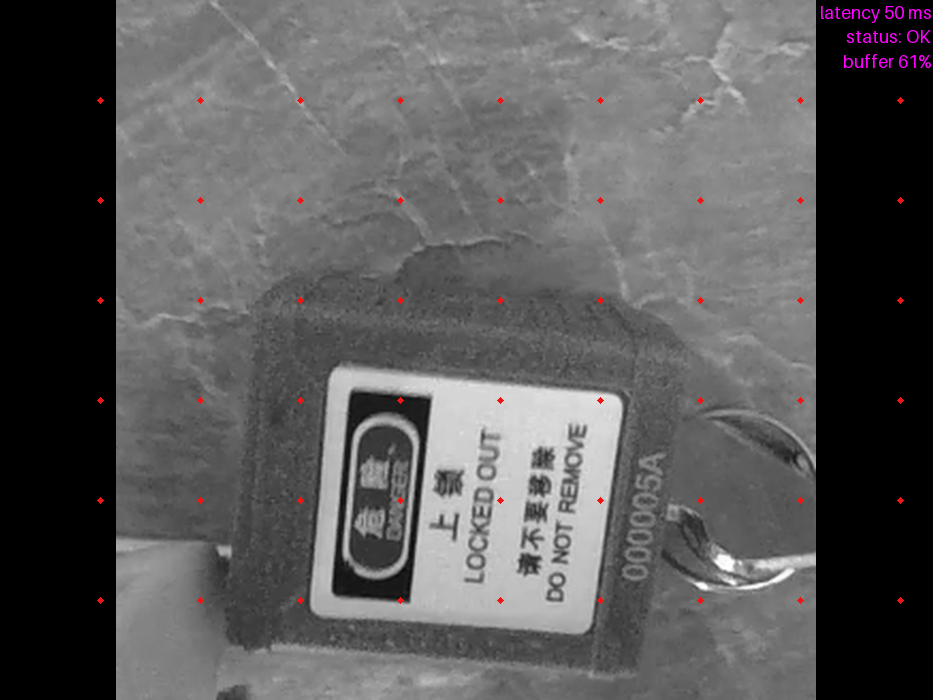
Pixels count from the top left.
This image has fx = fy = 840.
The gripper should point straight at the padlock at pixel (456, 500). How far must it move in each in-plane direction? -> 0.8cm to the left / 1.4cm up
